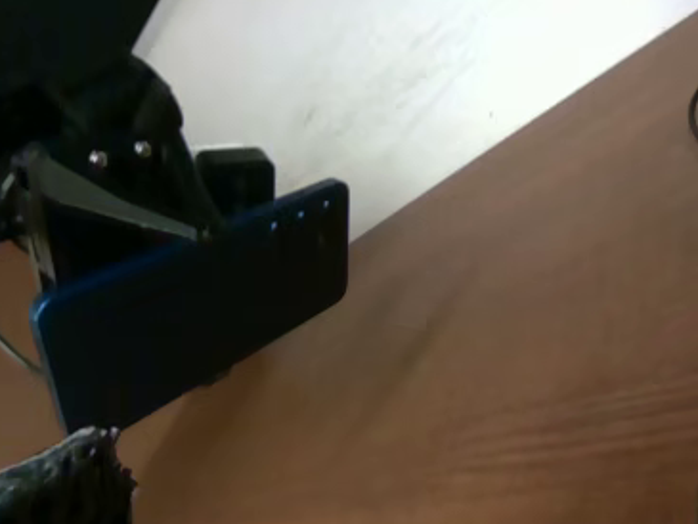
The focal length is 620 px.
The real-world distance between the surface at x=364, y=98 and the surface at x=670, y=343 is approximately 20 inches.
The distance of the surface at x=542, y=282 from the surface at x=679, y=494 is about 8 inches.
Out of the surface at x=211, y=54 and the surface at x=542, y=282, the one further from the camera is the surface at x=211, y=54.
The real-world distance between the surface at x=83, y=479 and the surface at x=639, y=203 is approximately 16 inches.
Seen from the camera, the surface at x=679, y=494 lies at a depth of 10 inches.
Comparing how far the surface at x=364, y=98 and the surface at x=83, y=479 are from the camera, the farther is the surface at x=364, y=98.
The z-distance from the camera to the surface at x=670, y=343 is 12 inches.
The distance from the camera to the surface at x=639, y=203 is 16 inches.
